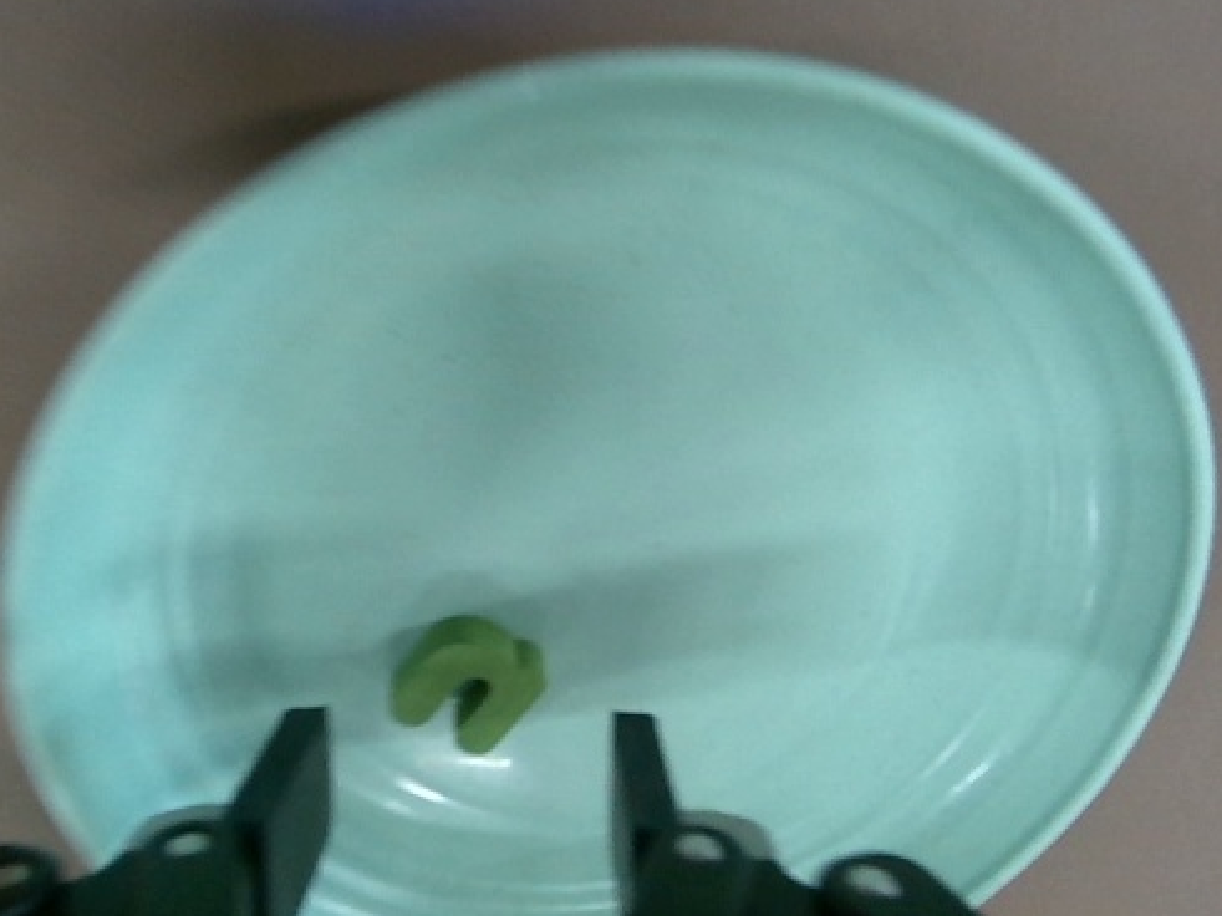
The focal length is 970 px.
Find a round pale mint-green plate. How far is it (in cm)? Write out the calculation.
Position in the image: (932, 389)
Edges: (2, 673), (1196, 371)
Size in the image = sqrt((1196 - 2)^2 + (673 - 371)^2) = 1232 px
Actual size ≈ 18.6 cm
Distance = focal length * actual size / size in the image = 970 * 18.6 / 1232 = 14.6 cm
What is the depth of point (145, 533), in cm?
15.2
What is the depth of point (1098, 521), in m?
0.167
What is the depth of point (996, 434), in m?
0.165
